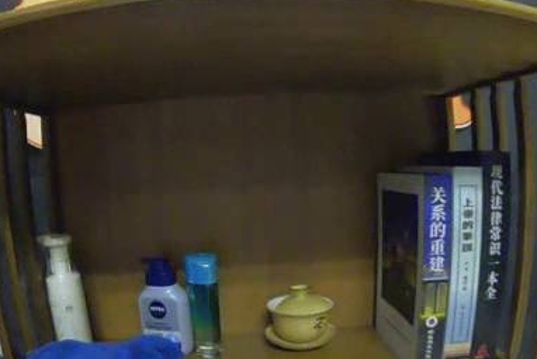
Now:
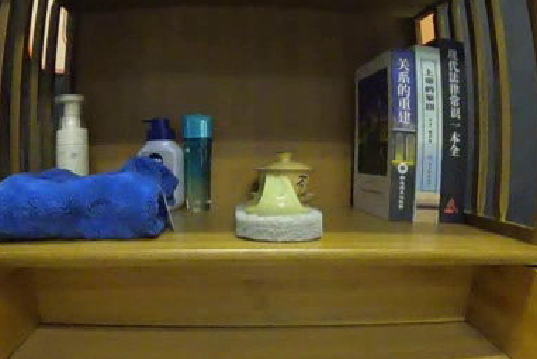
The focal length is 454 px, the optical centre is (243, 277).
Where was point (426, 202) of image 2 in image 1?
[456, 353]
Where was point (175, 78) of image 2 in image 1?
[170, 183]
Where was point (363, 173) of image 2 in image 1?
[387, 302]
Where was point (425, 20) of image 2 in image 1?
[459, 100]
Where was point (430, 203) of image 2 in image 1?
[460, 353]
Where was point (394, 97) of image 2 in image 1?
[425, 237]
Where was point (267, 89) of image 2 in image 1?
[278, 199]
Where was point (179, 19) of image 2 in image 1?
[167, 114]
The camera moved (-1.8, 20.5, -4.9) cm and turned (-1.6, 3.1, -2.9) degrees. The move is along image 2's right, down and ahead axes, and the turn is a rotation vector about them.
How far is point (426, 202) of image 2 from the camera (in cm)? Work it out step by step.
Match in image 1: (456, 353)
Lens distortion: too large to triangulate
Depth ≈ 52.6 cm
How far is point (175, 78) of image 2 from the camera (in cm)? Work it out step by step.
Match in image 1: (170, 183)
Lens distortion: too large to triangulate
Depth ≈ 65.7 cm
